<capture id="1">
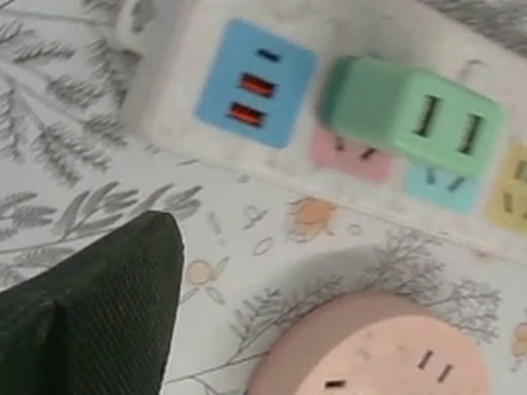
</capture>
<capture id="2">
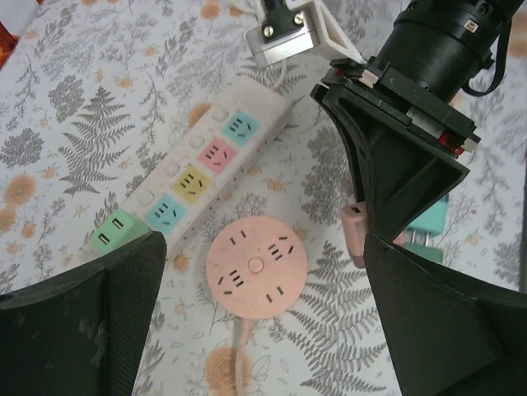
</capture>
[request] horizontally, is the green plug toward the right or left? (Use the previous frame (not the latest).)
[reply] right
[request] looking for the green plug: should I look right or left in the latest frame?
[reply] left
